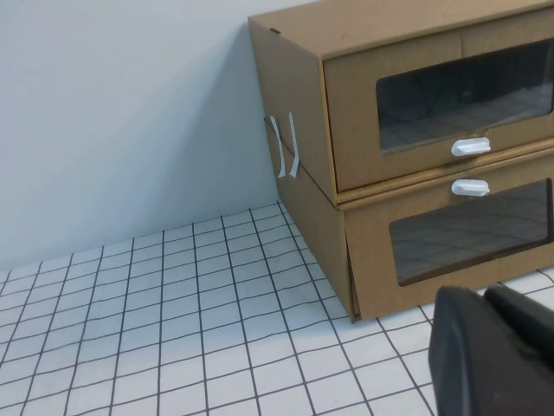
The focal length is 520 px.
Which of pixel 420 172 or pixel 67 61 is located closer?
pixel 420 172

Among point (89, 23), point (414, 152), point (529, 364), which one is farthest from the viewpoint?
point (89, 23)

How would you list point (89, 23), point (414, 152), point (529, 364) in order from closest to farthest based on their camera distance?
point (529, 364) → point (414, 152) → point (89, 23)

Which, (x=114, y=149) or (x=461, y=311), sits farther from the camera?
(x=114, y=149)

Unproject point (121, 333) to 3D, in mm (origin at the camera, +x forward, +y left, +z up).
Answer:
(608, 180, -138)

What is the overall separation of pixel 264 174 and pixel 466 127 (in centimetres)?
38.1

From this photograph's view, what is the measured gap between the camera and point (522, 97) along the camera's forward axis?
1.636 feet

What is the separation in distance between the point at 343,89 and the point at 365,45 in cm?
3.9

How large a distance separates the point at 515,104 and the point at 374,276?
0.689 ft

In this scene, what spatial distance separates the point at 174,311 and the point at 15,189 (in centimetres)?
31.7

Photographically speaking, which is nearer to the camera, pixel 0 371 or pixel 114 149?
pixel 0 371

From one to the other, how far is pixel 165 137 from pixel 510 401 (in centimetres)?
73.1

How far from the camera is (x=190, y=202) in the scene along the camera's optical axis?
0.82m

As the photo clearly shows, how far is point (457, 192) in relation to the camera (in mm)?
514

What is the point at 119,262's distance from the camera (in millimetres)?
754

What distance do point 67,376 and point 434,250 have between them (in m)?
0.41

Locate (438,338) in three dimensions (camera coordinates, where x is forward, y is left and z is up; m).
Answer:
(0.113, -0.034, -0.027)

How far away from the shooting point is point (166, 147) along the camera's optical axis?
77.2 cm

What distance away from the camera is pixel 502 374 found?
0.08 meters

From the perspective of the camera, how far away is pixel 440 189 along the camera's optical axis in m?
0.51

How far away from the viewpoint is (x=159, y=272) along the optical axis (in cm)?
70.8

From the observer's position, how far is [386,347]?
514mm

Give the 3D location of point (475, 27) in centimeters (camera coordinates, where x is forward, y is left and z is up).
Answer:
(45.1, -16.7, 15.8)
